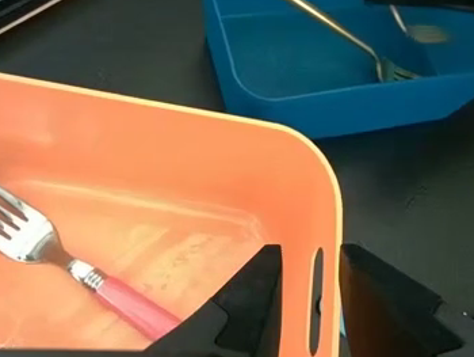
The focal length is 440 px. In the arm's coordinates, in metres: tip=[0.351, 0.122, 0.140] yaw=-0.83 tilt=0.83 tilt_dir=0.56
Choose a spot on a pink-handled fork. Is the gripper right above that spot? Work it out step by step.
Pink-handled fork: pixel (62, 255)
Where the gripper would land: (237, 337)
Error right in the image ≈ -0.095 m
Error up in the image ≈ 0.038 m
Image right, in the arm's axes = (cos(yaw), sin(yaw)) = (cos(-0.83), sin(-0.83)) = (0.675, -0.738)
Image up, in the arm's axes = (-sin(yaw), cos(yaw)) = (0.738, 0.675)
Move = error right × image right + error up × image up = -0.095 × (0.675, -0.738) + 0.038 × (0.738, 0.675) = (-0.036, 0.096) m
New position = tip + move = (0.351, 0.122) + (-0.036, 0.096) = (0.315, 0.218) m
Distance to move = √((-0.036)² + 0.096²) = 0.103 m
Lined up (within 0.02 m)? 0.103 ≥ 0.02, so no
